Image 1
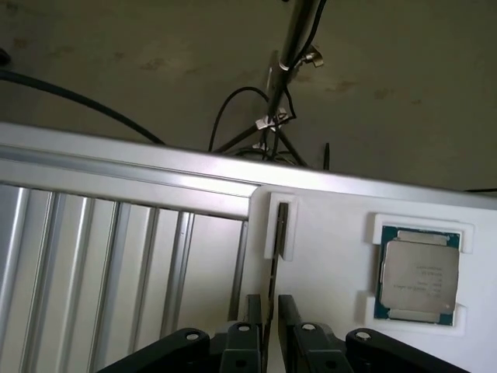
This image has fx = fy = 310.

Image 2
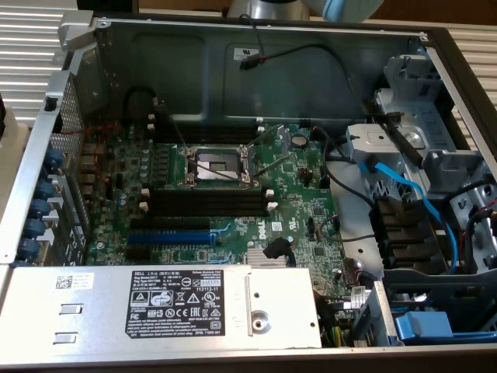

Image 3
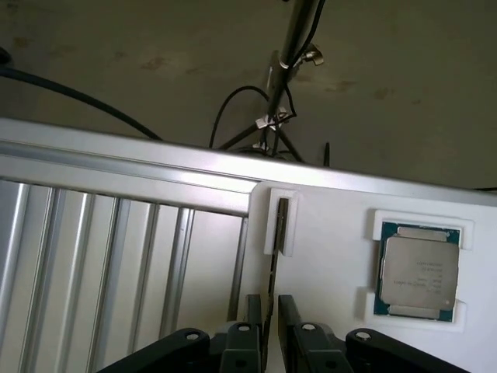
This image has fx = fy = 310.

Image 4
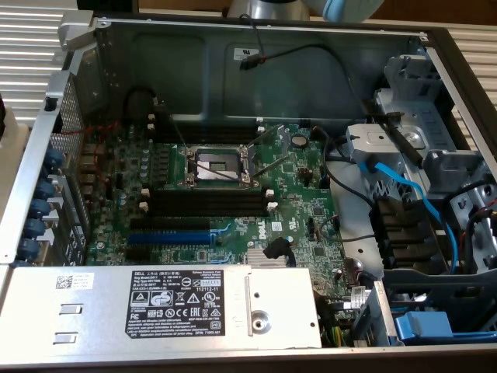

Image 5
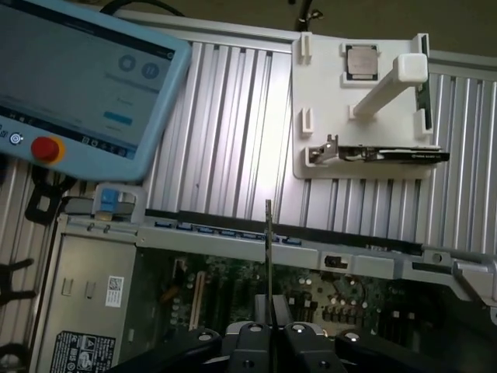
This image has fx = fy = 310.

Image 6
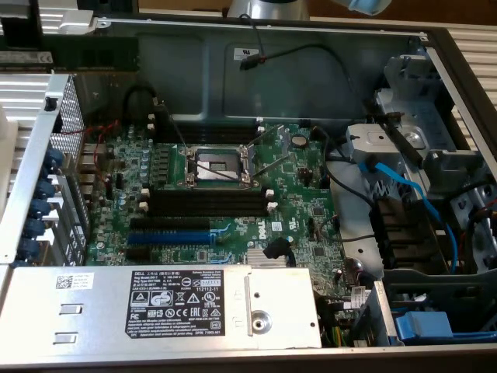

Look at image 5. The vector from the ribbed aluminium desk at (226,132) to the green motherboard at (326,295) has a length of 26.6 centimeters.
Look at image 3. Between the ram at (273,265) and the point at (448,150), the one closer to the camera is the ram at (273,265).
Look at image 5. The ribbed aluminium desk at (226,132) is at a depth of 44.5 centimeters.
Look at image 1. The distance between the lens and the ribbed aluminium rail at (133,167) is 19.1 centimeters.
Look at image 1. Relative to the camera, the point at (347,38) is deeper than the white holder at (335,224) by 91.3 centimeters.
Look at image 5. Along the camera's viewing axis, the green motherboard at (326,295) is 40.7 centimeters out.
